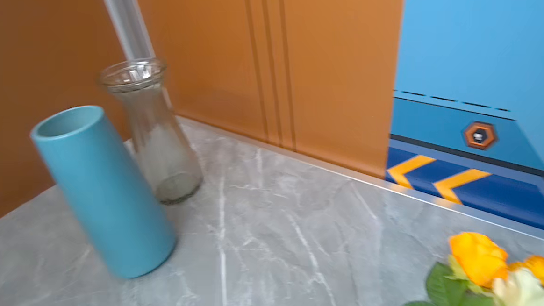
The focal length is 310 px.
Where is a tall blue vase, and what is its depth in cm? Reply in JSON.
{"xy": [90, 165], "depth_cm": 35.0}
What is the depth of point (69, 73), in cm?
66.2
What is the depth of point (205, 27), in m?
0.64
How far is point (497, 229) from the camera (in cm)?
47.6
